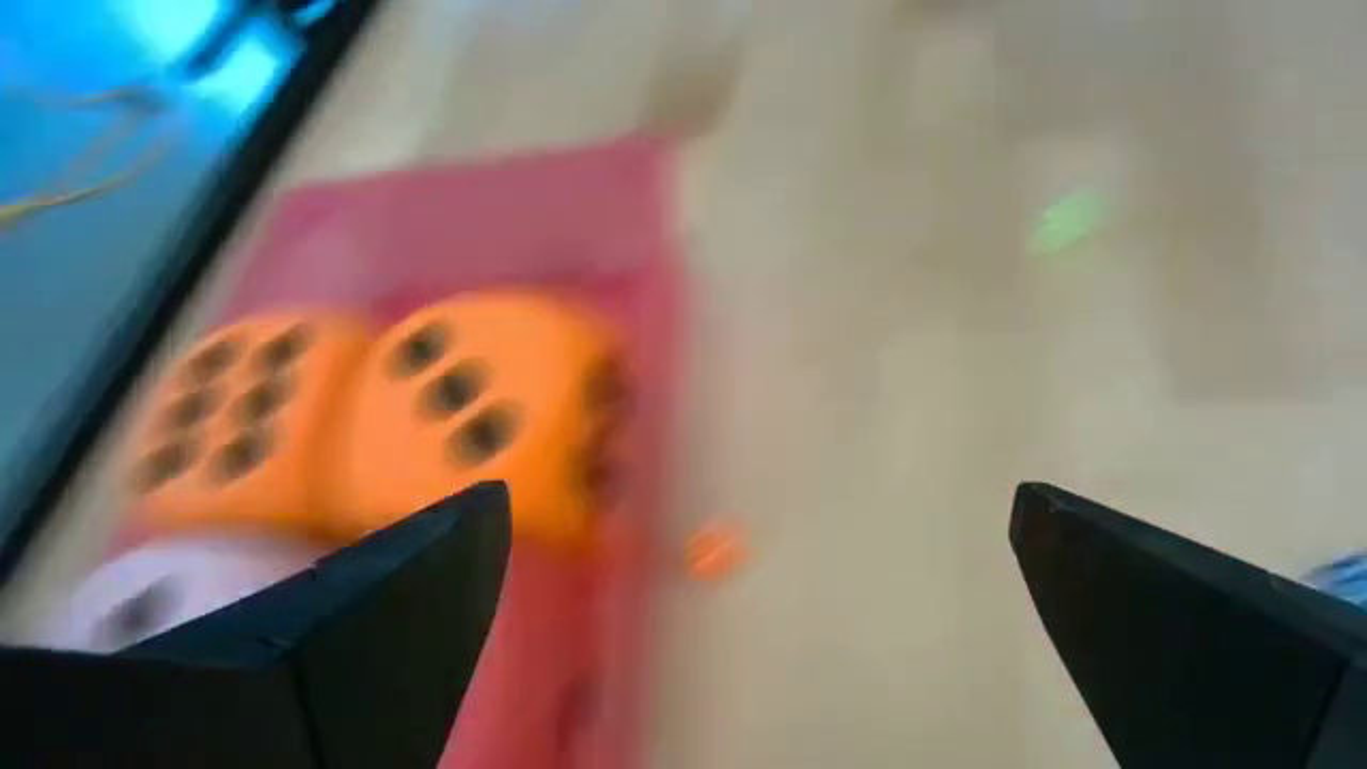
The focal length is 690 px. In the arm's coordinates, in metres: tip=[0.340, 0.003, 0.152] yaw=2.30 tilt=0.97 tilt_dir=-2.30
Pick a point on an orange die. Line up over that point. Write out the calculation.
Orange die: at (240, 419)
Spot straight below the gripper: (799, 708)
Gap right in the picture: about -0.184 m
Gap up in the picture: about 0.082 m
Picture right, in the arm's axes = (cos(yaw), sin(yaw)) = (cos(2.30), sin(2.30)) = (-0.666, 0.746)
Picture up, in the arm's axes = (-sin(yaw), cos(yaw)) = (-0.746, -0.666)
Move = gap right * picture right + gap up * picture up = -0.184 * (-0.666, 0.746) + 0.082 * (-0.746, -0.666) = (0.061, -0.192) m
Target = tip + move = (0.340, 0.003) + (0.061, -0.192) = (0.401, -0.189) m
Distance to move = sqrt(0.061^2 + (-0.192)^2) = 0.201 m
Lined up to begin with (within 0.02 m)? 0.201 >= 0.02, so no
